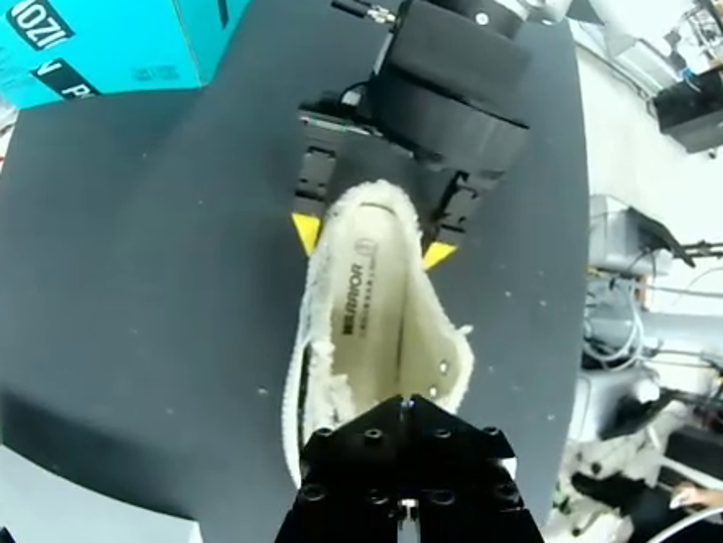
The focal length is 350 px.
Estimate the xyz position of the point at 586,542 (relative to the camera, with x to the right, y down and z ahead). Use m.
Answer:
(1.133, 1.462, 1.111)

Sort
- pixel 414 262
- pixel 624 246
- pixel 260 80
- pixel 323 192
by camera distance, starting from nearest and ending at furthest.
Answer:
1. pixel 323 192
2. pixel 414 262
3. pixel 260 80
4. pixel 624 246

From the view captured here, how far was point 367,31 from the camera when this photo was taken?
285 millimetres

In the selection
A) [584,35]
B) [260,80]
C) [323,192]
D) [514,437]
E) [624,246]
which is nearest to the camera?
[323,192]

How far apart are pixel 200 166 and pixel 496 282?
0.277 metres

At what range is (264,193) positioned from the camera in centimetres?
26.1

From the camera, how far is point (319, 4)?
276mm

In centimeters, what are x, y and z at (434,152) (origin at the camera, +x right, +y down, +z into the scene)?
(2.9, -4.9, 13.4)

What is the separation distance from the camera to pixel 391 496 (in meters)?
0.068

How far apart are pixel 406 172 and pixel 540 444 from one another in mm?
314

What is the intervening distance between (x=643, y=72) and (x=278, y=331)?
2.091 meters

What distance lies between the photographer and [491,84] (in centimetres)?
13.9

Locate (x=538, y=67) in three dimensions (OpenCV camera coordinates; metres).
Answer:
(0.210, -0.256, 0.332)

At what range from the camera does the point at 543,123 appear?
326 mm

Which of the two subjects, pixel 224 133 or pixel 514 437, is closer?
pixel 224 133

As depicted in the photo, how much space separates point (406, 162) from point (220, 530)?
1.241ft

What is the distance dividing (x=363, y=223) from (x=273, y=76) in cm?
16.2

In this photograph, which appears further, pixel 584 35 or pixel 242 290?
pixel 584 35

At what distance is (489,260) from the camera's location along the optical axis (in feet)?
0.981

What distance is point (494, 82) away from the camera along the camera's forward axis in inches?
5.46

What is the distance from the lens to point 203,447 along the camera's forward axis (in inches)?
9.43

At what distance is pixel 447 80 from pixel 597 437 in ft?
3.652

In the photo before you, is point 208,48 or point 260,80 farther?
point 260,80
